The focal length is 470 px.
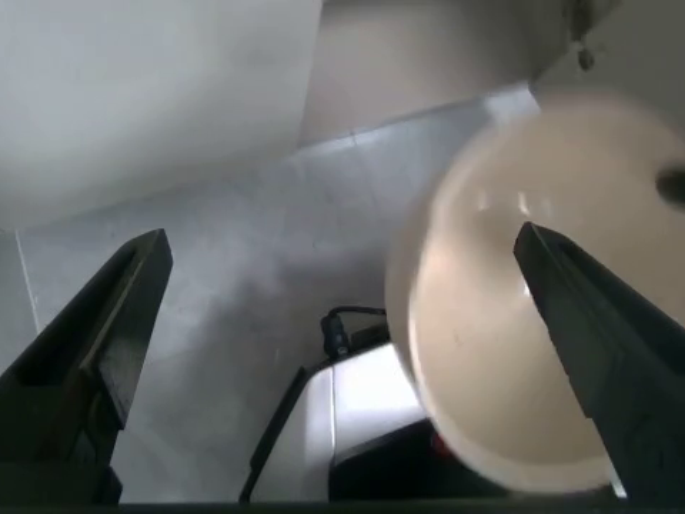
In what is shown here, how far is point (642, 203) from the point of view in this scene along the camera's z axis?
176mm

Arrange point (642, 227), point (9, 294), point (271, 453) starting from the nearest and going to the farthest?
point (642, 227) → point (271, 453) → point (9, 294)

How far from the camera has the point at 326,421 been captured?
0.476 m

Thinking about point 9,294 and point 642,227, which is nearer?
point 642,227

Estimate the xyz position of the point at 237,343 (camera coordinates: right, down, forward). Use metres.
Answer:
(-0.162, 0.132, 0.702)

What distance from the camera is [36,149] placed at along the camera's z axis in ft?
1.312

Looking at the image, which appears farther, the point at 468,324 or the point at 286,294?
the point at 286,294

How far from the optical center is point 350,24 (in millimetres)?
640

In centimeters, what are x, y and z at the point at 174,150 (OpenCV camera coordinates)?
(-18.8, -11.9, 51.0)

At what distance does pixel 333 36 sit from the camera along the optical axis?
0.633 meters

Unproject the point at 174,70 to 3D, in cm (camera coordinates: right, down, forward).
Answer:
(-13.4, -14.8, 36.2)

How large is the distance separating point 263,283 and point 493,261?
0.568 meters

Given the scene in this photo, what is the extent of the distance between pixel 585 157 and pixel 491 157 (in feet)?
0.113

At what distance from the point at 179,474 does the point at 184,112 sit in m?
0.524

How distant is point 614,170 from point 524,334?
0.069 meters

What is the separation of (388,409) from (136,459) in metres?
0.409

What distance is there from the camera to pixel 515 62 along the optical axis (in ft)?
2.288

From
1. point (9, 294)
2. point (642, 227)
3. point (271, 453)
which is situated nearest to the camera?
point (642, 227)

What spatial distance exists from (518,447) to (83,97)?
37.8cm

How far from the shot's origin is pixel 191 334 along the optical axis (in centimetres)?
68.9

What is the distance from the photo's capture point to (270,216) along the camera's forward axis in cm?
73.8

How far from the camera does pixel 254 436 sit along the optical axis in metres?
0.694

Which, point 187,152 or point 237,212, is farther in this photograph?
point 237,212
